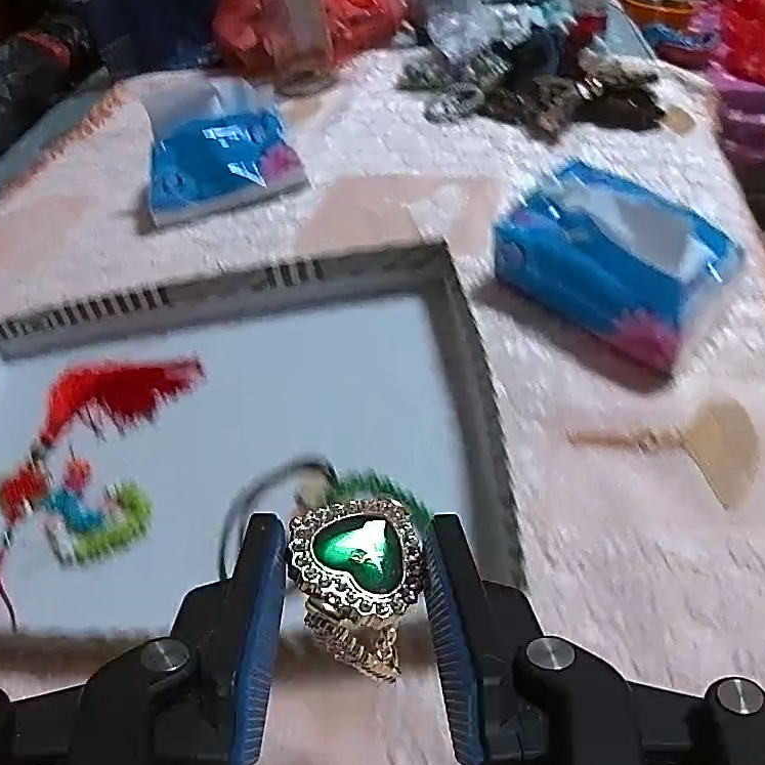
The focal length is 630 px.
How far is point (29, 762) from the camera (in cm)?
6.3
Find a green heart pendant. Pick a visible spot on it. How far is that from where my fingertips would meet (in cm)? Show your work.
Where the fingertips would meet: pixel (347, 547), depth ≈ 12.9 cm
Green heart pendant: pixel (362, 545), depth ≈ 12.7 cm
Forward = object depth - fingertip depth = 12.7 - 12.9 = -0.2 cm
Right of the fingertips ≈ 0.3 cm
Down from the fingertips ≈ -0.1 cm
Straight-line distance = sqrt(forward^2 + right^2 + down^2) = sqrt((-0.2)^2 + 0.3^2 + (-0.1)^2) = 0.4 cm
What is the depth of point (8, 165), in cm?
70.2
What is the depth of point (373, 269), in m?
0.389
